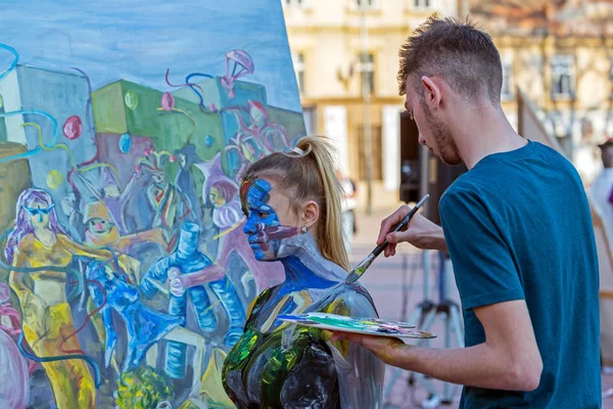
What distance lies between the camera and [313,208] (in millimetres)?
2088

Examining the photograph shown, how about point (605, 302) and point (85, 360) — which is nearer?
point (85, 360)

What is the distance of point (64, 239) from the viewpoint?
2250mm

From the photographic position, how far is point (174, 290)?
2.40m

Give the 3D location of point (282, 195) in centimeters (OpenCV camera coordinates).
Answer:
(-6, -2, 207)

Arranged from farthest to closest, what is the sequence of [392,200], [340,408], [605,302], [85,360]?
[392,200] > [605,302] > [85,360] > [340,408]

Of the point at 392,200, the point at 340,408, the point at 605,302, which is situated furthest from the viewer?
the point at 392,200

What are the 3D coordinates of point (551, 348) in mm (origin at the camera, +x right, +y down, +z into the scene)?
(428, 251, 1479)

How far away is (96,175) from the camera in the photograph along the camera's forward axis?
2.31 metres

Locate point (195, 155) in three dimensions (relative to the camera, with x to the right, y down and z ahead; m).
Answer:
(-0.33, -0.14, 2.49)

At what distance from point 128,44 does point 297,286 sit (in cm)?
87

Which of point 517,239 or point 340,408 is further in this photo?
point 340,408

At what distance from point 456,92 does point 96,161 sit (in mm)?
1158

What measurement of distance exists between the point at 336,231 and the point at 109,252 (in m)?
0.65

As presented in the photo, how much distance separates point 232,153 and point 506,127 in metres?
1.18

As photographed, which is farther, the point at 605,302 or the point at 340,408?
the point at 605,302

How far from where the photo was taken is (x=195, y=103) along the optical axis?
2500 millimetres

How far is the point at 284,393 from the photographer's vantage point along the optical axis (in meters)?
1.90

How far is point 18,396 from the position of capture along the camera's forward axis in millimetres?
2143

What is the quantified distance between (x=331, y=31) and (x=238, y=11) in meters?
24.1

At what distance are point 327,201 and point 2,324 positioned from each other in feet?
2.89

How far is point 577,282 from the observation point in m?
1.55

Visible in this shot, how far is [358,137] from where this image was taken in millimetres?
26891
